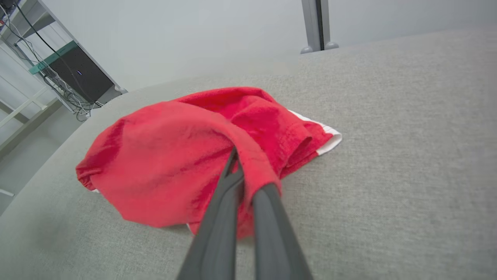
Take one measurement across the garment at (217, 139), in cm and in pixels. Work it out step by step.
Physical size ≈ 18.8 cm
Opposite edges: (139, 222), (263, 91)
Apparent size = sqrt((263 - 139)^2 + (222 - 91)^2) = 180 px
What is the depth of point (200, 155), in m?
0.145
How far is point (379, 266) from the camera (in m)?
0.113
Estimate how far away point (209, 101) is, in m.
0.244
